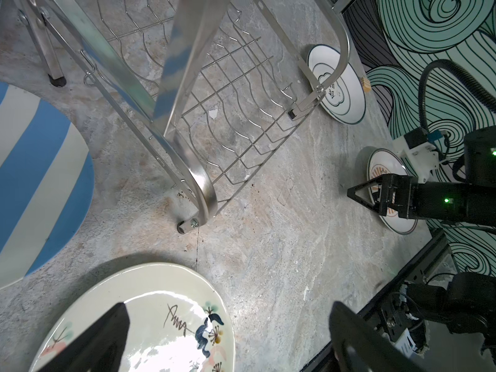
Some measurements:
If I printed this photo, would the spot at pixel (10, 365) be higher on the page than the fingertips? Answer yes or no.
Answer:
No.
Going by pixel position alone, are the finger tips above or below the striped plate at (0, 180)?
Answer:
Below.
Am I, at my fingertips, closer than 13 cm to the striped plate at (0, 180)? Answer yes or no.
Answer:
No.
